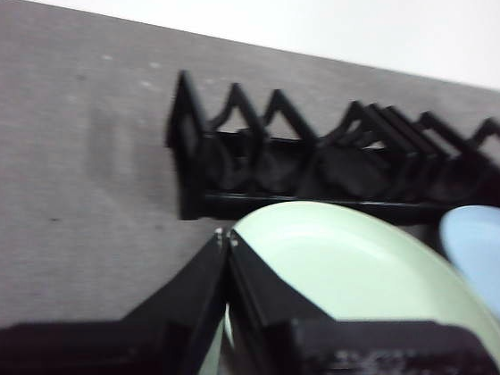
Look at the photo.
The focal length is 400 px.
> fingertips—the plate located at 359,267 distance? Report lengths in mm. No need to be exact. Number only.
228
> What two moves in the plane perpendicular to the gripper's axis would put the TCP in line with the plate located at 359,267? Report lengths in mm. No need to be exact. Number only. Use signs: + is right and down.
(106, 122)
